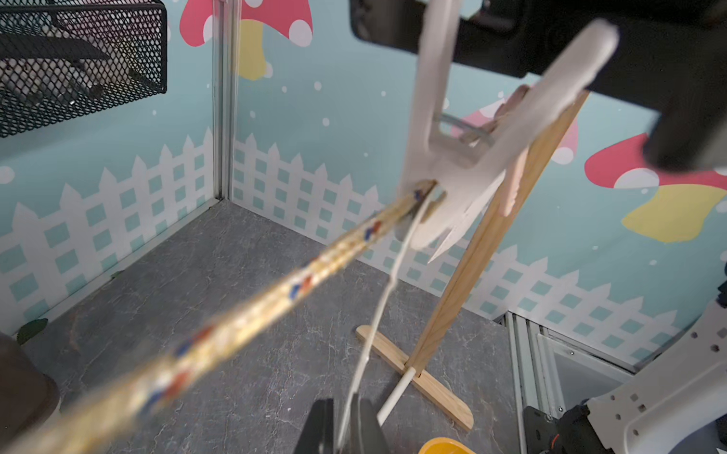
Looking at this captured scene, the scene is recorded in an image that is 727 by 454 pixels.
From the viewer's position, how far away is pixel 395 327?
0.62m

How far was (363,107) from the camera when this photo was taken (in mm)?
619

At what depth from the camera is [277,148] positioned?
2.348 ft

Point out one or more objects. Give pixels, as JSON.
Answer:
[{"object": "white clothespin", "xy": [442, 170]}, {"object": "string", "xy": [271, 299]}]

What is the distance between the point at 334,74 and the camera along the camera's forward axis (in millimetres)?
606

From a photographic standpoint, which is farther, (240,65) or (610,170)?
(240,65)

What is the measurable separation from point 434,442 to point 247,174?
25.36 inches

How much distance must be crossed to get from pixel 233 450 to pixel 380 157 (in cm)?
51.5

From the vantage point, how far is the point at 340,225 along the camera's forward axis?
763 mm

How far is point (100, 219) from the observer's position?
0.50 metres

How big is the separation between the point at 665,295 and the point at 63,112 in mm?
897

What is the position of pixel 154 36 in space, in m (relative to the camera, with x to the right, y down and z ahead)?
(-0.207, -0.175, 0.306)

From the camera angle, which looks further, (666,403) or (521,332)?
(521,332)

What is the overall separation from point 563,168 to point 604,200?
88 millimetres

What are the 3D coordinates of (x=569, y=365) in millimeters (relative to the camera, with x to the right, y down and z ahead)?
(408, 260, 673)

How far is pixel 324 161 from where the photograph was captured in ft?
2.28

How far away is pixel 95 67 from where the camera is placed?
0.27 meters

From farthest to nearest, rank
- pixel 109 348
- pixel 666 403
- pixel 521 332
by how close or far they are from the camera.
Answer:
pixel 521 332 > pixel 109 348 > pixel 666 403
